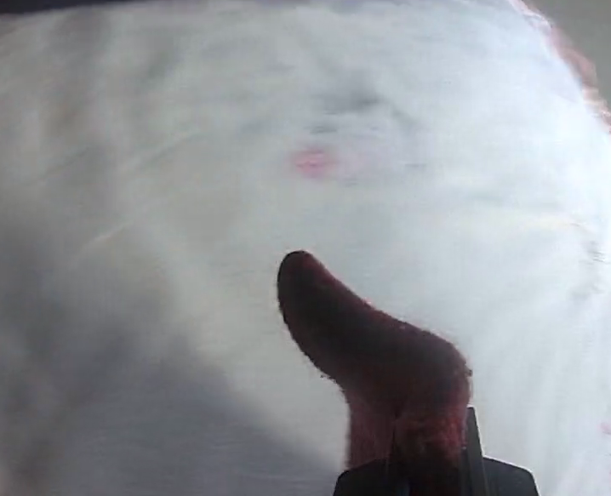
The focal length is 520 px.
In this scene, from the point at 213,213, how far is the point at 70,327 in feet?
0.414

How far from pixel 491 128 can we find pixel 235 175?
44.8 centimetres

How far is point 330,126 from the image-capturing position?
1.516 feet

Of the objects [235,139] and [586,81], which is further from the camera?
[586,81]

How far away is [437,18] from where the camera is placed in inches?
29.07

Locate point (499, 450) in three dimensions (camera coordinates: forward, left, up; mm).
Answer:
(417, -167, -181)

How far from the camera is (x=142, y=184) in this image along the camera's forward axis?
0.319 m

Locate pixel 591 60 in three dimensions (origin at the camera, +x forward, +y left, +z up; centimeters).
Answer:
(153.1, -94.3, 67.5)

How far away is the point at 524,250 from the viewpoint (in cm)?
60.7

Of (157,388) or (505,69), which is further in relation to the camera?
(505,69)

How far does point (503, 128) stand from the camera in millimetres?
701

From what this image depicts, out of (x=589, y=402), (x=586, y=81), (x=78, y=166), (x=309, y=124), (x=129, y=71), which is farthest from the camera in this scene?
(x=586, y=81)

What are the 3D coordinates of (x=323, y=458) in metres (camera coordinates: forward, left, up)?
(0.304, -0.007, -0.129)

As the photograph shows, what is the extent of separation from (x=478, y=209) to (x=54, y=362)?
1.547ft

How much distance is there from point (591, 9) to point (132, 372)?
1812 mm

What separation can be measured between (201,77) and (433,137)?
288 millimetres

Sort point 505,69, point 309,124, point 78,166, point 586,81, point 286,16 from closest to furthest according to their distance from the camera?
1. point 78,166
2. point 309,124
3. point 286,16
4. point 505,69
5. point 586,81

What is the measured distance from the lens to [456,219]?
1.730 ft

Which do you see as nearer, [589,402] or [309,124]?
[309,124]

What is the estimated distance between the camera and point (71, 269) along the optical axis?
26.7cm

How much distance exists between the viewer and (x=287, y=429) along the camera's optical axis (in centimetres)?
30.1

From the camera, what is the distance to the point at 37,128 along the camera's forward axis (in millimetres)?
287

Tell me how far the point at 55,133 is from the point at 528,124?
70.5 centimetres
